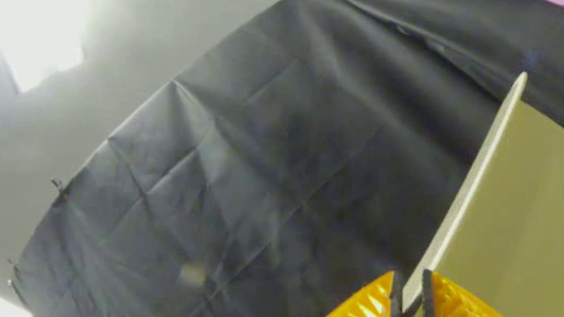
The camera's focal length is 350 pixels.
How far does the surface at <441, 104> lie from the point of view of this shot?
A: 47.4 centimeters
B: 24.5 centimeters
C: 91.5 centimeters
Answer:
C: 91.5 centimeters
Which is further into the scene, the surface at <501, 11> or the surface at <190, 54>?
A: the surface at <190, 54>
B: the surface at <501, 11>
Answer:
A: the surface at <190, 54>
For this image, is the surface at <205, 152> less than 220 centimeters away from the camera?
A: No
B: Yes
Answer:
B: Yes
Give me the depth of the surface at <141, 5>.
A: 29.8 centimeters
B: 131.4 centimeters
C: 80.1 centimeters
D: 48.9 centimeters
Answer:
B: 131.4 centimeters
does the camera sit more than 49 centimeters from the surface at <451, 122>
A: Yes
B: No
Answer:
A: Yes
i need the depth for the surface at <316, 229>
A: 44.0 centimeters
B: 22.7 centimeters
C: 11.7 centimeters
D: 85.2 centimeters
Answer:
D: 85.2 centimeters
